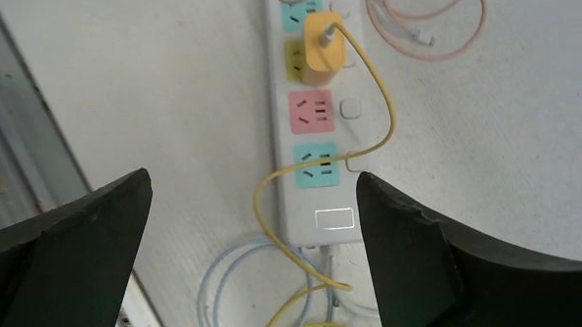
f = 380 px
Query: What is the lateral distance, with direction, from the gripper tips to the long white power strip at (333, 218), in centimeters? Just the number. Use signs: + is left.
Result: -5.4
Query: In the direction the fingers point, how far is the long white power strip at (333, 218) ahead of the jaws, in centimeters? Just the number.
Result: 5.5
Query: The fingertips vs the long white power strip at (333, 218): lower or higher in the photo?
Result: higher
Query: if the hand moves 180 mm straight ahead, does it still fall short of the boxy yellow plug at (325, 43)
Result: nope
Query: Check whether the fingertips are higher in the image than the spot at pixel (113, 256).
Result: yep
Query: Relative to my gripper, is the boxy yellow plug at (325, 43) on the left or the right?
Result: right
